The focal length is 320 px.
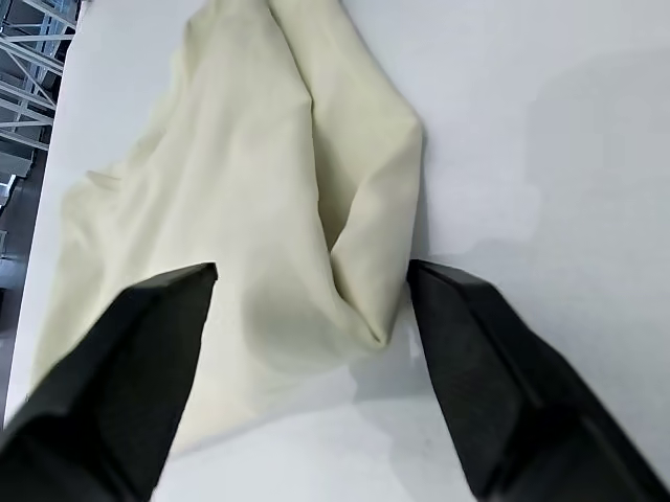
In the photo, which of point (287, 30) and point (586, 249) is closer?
point (586, 249)

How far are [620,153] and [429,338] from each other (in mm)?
63

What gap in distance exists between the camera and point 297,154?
0.118 meters

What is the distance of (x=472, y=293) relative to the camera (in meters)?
0.066

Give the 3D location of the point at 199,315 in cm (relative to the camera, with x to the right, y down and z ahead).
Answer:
(-3.8, 1.4, 8.8)

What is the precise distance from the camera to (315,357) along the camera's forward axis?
102mm

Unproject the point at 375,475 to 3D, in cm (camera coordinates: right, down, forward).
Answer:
(1.2, 6.4, 9.6)

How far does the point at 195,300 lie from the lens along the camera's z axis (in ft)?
0.285

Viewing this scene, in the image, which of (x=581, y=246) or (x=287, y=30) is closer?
(x=581, y=246)

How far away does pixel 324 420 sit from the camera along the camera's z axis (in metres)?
0.110

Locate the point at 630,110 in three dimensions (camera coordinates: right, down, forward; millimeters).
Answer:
(72, -37, 75)

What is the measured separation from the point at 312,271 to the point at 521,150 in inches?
2.66

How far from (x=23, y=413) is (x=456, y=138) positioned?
0.114 m

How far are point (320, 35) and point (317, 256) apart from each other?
10.1cm

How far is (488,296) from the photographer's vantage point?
2.57 inches

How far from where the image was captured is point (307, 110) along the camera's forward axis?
4.83 inches

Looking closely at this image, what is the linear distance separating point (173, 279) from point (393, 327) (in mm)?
59

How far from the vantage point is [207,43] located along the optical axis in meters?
0.220

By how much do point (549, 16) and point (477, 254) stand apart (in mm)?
72

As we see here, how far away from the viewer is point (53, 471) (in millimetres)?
46

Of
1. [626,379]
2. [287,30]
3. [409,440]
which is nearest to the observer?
[626,379]

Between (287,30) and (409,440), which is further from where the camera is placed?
(287,30)

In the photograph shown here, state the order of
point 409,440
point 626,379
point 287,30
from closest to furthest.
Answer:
1. point 626,379
2. point 409,440
3. point 287,30
